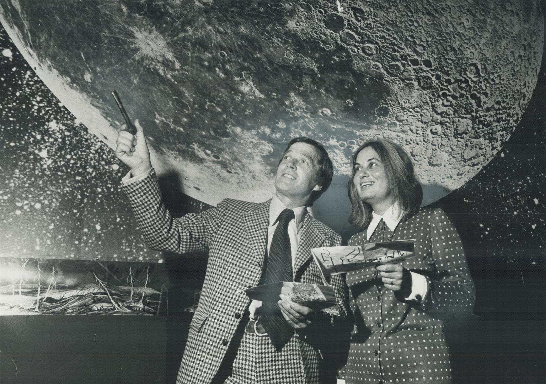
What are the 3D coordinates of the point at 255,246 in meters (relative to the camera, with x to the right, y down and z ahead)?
(-0.08, 0.24, 1.82)

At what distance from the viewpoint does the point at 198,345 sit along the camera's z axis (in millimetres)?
1673

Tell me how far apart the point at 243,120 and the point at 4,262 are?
1.29 metres

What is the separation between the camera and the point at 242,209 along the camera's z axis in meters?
1.96

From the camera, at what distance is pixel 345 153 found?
2189mm

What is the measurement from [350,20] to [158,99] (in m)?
1.06

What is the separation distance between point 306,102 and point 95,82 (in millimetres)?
1051

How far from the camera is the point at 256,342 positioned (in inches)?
66.7

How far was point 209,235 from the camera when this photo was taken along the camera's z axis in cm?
192

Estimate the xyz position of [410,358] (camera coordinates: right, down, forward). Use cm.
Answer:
(52, 63, 157)

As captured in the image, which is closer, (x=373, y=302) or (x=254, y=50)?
(x=373, y=302)

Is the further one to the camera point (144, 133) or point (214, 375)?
point (144, 133)

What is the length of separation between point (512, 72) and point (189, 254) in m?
1.93

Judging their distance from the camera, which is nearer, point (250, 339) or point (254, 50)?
point (250, 339)

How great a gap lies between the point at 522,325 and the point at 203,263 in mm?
1629

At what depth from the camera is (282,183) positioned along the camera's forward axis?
6.60 feet

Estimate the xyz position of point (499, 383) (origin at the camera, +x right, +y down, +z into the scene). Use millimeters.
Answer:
(1089, 918, 2006)

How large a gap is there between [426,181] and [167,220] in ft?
4.39

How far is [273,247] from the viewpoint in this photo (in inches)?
73.6

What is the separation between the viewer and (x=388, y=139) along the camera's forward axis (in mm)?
2186

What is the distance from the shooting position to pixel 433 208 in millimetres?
2018
